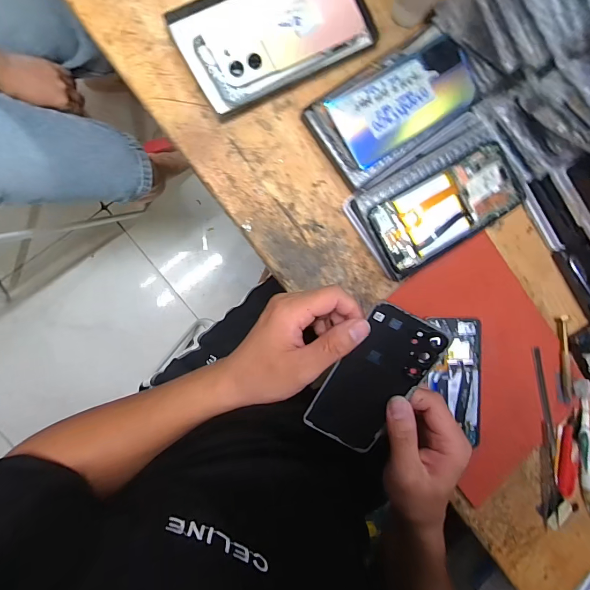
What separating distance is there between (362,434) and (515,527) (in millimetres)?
248

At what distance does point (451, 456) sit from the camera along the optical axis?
0.912 feet

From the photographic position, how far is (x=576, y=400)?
1.313 feet

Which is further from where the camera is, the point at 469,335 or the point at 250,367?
the point at 469,335

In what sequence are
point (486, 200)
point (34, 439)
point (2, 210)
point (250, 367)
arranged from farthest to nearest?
1. point (2, 210)
2. point (486, 200)
3. point (34, 439)
4. point (250, 367)

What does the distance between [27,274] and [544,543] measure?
1184 millimetres

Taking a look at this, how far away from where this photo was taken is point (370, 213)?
0.349 m

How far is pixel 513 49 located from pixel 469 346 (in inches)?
11.31

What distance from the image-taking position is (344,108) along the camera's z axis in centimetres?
33.7

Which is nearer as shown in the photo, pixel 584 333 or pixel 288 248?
pixel 288 248

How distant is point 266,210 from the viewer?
14.09 inches

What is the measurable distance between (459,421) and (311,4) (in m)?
0.454

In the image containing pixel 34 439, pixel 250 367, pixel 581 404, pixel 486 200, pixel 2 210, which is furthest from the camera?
pixel 2 210

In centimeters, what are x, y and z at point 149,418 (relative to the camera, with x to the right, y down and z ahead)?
(-12.4, 10.5, 30.1)

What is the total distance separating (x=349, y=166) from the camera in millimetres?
357

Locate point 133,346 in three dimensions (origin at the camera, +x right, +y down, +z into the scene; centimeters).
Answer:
(-45.4, 14.6, 99.0)

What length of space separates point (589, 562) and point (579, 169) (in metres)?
0.441

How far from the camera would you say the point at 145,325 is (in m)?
0.997

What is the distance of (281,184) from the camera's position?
1.183 ft

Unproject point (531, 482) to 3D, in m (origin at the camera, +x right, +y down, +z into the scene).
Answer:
(0.271, 0.215, 0.403)

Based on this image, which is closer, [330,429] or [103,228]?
[330,429]

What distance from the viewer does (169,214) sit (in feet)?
3.230

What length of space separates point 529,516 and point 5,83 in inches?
34.94
